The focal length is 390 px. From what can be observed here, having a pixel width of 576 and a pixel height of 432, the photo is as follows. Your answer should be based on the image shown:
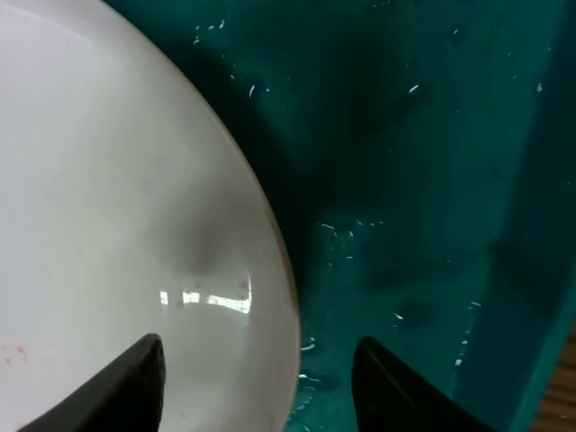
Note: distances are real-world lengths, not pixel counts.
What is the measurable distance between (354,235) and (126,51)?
0.249ft

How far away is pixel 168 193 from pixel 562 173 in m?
0.097

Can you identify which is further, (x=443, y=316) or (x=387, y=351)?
(x=443, y=316)

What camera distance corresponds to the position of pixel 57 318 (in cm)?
12.3

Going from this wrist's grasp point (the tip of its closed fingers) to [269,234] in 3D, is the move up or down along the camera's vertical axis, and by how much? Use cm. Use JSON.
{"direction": "up", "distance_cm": 2.9}

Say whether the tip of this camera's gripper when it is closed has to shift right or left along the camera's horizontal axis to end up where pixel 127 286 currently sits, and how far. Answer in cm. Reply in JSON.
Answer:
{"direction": "left", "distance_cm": 4.0}

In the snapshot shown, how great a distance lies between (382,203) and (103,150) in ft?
0.248

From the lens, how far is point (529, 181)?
10.0 centimetres

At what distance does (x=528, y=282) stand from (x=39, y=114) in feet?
0.453

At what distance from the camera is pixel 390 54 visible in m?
0.093

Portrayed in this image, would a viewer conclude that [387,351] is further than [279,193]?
No

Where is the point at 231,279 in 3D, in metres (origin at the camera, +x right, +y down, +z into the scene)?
(-0.016, 0.018, 0.110)

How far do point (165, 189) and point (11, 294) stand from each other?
7.0 centimetres

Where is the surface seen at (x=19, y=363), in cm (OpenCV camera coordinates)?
(-9.6, 5.3, 13.1)

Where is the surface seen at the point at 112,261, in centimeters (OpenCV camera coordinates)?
(-5.2, 1.3, 11.2)

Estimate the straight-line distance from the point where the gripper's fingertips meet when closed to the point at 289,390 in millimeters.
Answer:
34

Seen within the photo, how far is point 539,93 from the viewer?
0.093 metres

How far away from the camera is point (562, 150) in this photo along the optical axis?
0.096 m

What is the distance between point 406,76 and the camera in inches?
3.71

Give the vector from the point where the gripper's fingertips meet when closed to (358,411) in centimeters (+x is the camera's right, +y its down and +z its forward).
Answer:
(2.4, 1.1, -0.3)

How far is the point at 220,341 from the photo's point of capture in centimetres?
11.6

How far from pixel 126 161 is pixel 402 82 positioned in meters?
0.073

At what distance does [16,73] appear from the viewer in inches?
3.79

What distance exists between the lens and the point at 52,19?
0.299 ft

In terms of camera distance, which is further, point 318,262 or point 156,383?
point 318,262
